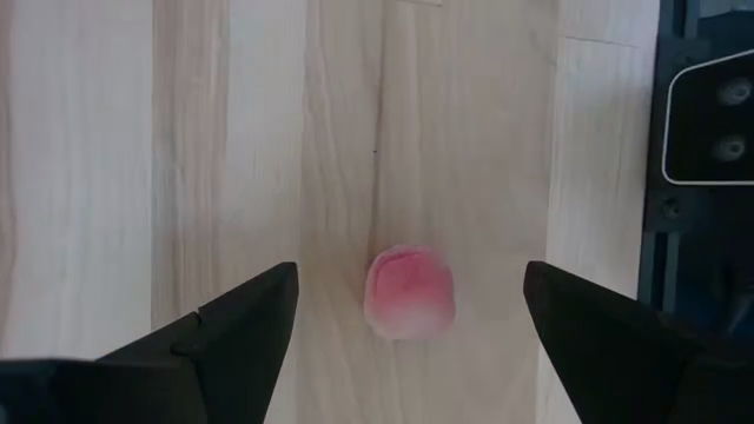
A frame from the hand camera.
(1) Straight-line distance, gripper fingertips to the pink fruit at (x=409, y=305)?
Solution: 1.0 centimeters
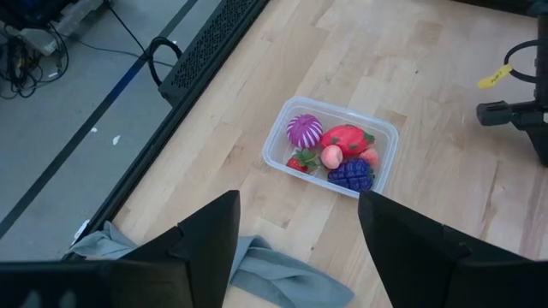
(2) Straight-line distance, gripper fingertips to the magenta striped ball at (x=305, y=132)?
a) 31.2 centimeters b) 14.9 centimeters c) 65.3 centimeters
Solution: a
